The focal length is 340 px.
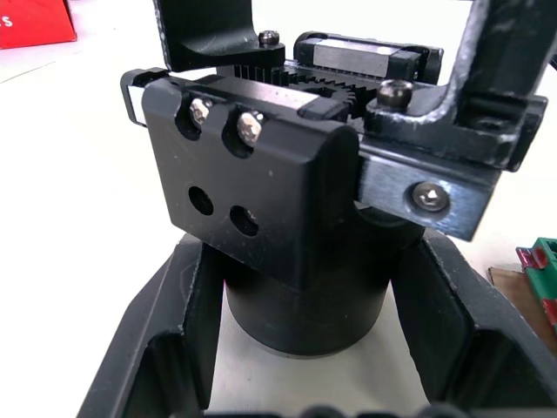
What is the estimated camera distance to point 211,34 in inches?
2.94

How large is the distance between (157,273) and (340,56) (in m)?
0.06

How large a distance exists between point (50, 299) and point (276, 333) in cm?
7.3

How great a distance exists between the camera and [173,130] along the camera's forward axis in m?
0.06

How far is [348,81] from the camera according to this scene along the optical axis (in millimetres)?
73

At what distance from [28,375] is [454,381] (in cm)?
10.2

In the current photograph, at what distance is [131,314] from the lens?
6.1 centimetres

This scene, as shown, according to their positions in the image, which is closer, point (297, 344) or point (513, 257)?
point (297, 344)

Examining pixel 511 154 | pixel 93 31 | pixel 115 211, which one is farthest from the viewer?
pixel 93 31

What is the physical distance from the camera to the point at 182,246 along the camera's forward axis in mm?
72

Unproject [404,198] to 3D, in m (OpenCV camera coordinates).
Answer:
(0.020, -0.001, 0.055)

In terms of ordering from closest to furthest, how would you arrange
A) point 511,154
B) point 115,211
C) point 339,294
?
1. point 511,154
2. point 339,294
3. point 115,211

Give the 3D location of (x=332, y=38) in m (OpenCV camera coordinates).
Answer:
(0.013, -0.040, 0.081)

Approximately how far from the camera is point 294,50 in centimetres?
8.1

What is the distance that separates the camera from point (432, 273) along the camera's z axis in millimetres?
67

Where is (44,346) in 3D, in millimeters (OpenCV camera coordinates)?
(-64, 38, 93)

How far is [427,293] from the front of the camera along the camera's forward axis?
0.227 ft

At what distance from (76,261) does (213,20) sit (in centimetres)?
9.1

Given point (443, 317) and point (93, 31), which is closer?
point (443, 317)

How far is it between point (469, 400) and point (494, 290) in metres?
0.02

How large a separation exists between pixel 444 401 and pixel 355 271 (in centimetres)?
3.0

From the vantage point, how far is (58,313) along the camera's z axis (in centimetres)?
10.1

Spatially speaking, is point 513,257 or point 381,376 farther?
point 513,257
